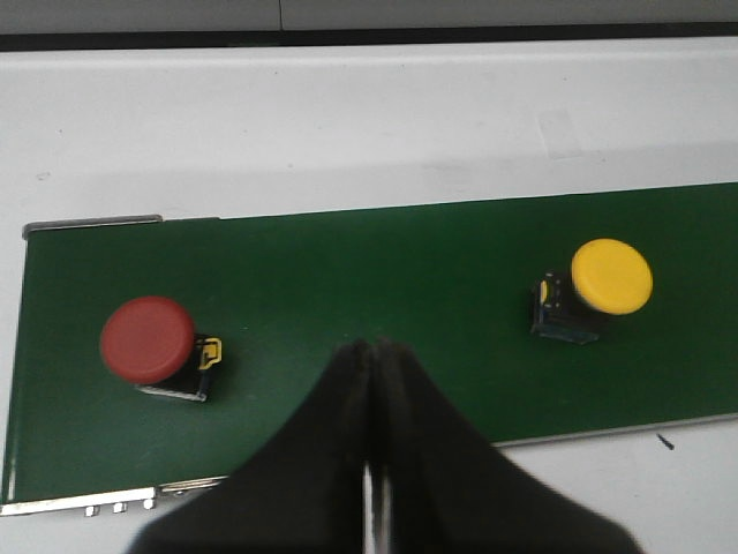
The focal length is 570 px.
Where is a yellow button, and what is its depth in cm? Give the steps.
Position in the image: (611, 274)
Opposite edges: (572, 277), (652, 277)
Size in pixels = 652 - 572 = 80 px
True size ≈ 4.0 cm
Distance = focal length · true size / size in pixels = 570 · 4.0 / 80 = 28.5 cm
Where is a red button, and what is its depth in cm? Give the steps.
Position in the image: (147, 339)
Opposite edges: (122, 377), (172, 302)
Size in pixels = √((172 - 122)² + (377 - 302)²) = 90 px
True size ≈ 4.0 cm
Distance = focal length · true size / size in pixels = 570 · 4.0 / 90 = 25.3 cm
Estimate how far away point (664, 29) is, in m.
0.55
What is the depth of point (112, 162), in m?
0.43
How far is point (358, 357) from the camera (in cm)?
10.3
